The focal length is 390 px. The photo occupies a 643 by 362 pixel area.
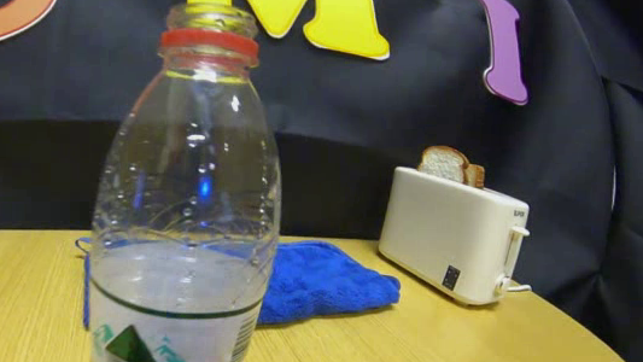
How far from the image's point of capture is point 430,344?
1.078ft

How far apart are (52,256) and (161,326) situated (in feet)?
1.164

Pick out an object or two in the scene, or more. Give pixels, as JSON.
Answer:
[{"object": "water bottle", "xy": [181, 270]}]

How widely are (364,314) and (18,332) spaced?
31.0 centimetres

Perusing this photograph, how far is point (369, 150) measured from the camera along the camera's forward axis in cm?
62.9

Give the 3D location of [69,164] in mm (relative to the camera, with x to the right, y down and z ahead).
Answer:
(-330, -40, 442)

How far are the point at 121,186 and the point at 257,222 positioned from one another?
38 millimetres

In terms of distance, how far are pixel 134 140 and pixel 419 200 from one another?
46.9 centimetres

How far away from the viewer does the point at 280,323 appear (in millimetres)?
298

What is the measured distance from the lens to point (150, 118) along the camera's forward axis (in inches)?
3.76

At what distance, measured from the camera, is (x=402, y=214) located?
54.5cm

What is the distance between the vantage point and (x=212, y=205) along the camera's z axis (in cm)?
9.4

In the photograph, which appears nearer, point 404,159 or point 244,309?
point 244,309

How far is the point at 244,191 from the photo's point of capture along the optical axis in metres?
0.099

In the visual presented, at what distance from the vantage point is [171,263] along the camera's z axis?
8.8 cm

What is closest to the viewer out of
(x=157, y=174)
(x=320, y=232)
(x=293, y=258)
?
(x=157, y=174)

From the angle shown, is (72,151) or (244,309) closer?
(244,309)

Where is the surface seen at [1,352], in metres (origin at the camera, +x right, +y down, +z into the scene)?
(-0.197, 0.120, 0.157)
